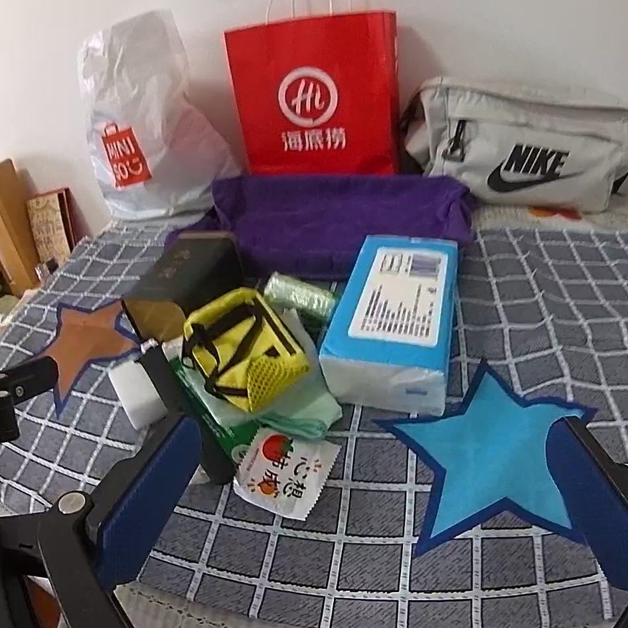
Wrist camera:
**Question:** If the camera can't move and both are equally far away, which of the blue tissue pack seen at (386, 346) or the grey Nike waist bag seen at (518, 146) would need a more wide-angle setting to fill the picture?
**Answer:** The grey Nike waist bag

**Question:** A snug case is made for the blue tissue pack seen at (386, 346) and another for the grey Nike waist bag seen at (518, 146). Which case should the gripper reach for to store the blue tissue pack seen at (386, 346), the smaller box or the bigger box?
**Answer:** The smaller box

**Question:** If your gaze crosses the photo side to side and lands on the blue tissue pack seen at (386, 346) later than the blue felt star seen at (485, 451), which edge is it heading toward, right or left?
**Answer:** Left

**Question:** With image x growing to the right, if the target is the blue tissue pack seen at (386, 346) and the gripper is at the blue felt star seen at (485, 451), is the error (target x minus gripper x) positive or negative?
**Answer:** Negative

